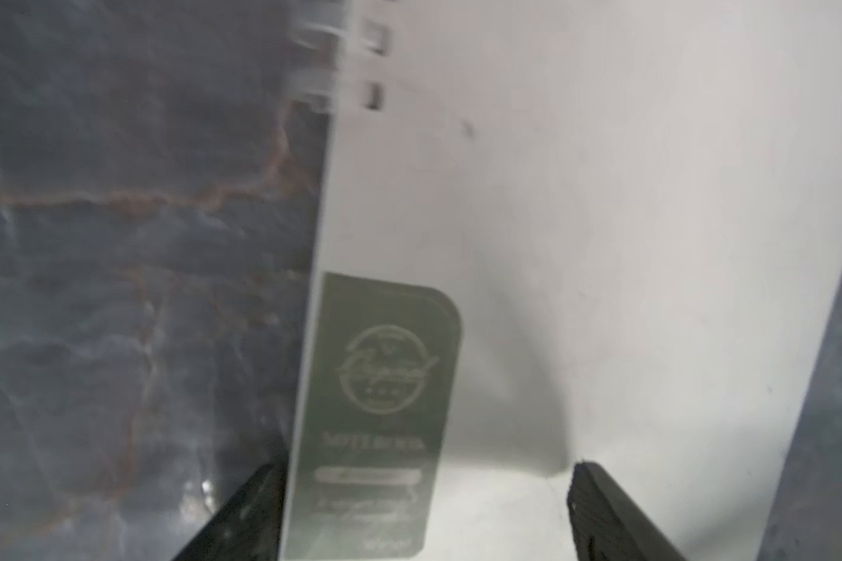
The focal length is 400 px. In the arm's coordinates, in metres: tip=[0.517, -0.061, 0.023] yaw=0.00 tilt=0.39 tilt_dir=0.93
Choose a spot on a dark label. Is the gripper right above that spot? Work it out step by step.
Dark label: at (382, 414)
Spot straight below the gripper: (414, 471)
Error right in the image ≈ -0.008 m
Error up in the image ≈ 0.016 m
Image right, in the arm's axes = (cos(yaw), sin(yaw)) = (cos(0.00), sin(0.00)) = (1.000, 0.000)
Image up, in the arm's axes = (-sin(yaw), cos(yaw)) = (0.000, 1.000)
Move = error right × image right + error up × image up = -0.008 × (1.000, 0.000) + 0.016 × (0.000, 1.000) = (-0.008, 0.016) m
Target = tip + move = (0.517, -0.061) + (-0.008, 0.016) = (0.509, -0.045) m
Distance to move = √((-0.008)² + 0.016²) = 0.018 m
Lined up (within 0.02 m)? 0.018 < 0.02, so yes
